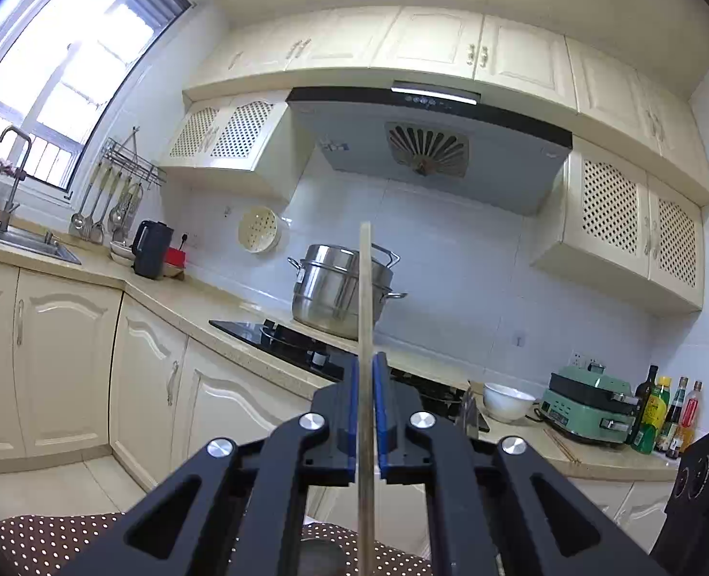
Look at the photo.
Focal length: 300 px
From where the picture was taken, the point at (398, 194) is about 120.8cm away.
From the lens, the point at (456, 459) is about 6.1cm away.
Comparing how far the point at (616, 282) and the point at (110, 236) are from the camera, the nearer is the point at (616, 282).
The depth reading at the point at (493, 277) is 105.6cm.
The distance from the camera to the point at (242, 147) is 109.0cm.
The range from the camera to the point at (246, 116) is 112.5cm.
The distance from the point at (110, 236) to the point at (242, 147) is 82.8cm.
